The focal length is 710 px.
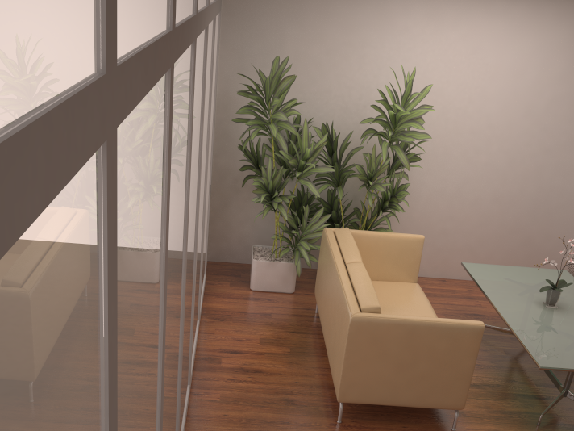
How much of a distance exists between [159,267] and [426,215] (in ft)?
17.8

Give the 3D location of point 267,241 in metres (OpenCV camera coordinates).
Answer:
(-0.20, 0.27, 7.28)

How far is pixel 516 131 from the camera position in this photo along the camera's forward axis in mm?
7079

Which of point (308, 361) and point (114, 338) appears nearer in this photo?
point (114, 338)

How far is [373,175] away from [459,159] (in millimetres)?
1282

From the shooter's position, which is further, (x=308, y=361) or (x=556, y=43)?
(x=556, y=43)

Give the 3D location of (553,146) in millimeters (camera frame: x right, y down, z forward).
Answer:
(2546, -639, 7142)

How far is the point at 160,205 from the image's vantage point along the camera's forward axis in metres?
2.10

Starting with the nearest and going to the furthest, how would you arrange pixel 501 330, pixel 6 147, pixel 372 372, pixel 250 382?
pixel 6 147, pixel 372 372, pixel 250 382, pixel 501 330

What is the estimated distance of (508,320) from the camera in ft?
17.1

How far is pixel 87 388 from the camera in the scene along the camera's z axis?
42.9 inches

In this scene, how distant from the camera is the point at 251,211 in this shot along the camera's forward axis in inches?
282

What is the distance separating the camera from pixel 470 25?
6.77 metres

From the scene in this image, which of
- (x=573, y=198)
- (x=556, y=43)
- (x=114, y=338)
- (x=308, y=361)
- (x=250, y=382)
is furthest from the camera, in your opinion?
(x=573, y=198)

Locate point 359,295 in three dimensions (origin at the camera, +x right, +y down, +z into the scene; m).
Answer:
(0.48, 0.52, 4.71)

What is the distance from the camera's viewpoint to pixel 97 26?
3.46ft

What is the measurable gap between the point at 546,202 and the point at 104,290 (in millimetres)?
6758

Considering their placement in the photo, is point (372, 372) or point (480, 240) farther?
point (480, 240)

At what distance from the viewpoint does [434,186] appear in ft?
23.6

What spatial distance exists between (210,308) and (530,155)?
345cm

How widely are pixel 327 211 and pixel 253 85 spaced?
1346 mm

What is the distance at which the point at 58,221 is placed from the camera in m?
0.86

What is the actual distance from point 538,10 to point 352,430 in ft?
14.0
